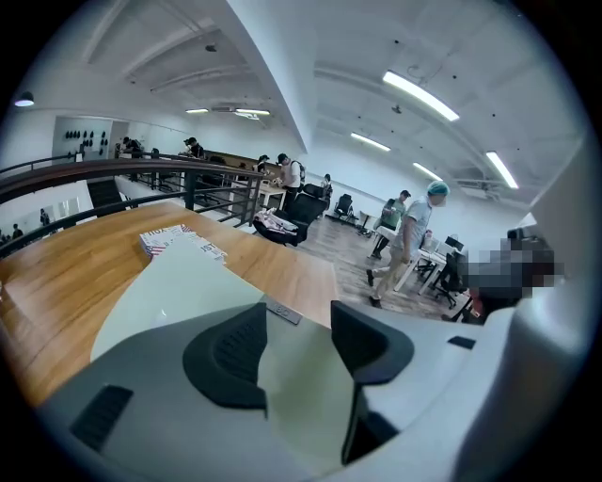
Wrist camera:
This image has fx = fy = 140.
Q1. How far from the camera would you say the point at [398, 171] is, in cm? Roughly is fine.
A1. About 467 cm.

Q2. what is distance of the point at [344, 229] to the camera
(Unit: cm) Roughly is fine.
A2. It's about 489 cm away.

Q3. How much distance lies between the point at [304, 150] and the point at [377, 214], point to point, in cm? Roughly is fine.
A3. Just about 381 cm.

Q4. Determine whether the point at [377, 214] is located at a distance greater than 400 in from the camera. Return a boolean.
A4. false

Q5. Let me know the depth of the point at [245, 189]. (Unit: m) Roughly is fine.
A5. Maybe 1.87 m.

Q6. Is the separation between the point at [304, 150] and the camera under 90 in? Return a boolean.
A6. false

